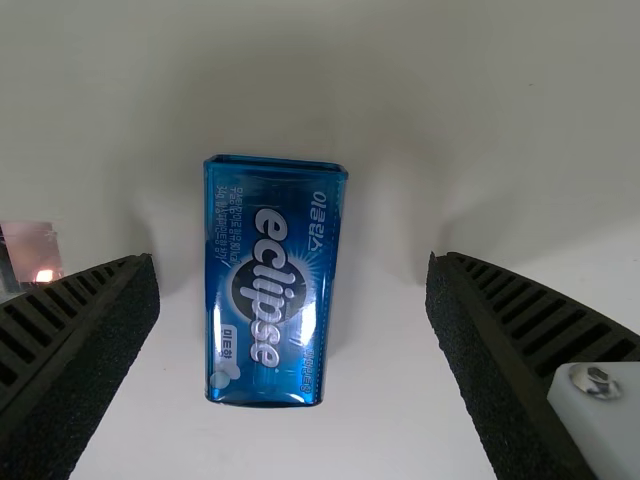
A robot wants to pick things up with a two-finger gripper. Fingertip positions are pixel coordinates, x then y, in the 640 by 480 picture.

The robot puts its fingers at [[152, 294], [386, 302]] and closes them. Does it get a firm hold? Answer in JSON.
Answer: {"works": true}

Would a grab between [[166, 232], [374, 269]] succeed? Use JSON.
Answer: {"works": true}

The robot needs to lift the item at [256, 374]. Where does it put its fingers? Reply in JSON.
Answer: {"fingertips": [[179, 272], [363, 283]]}

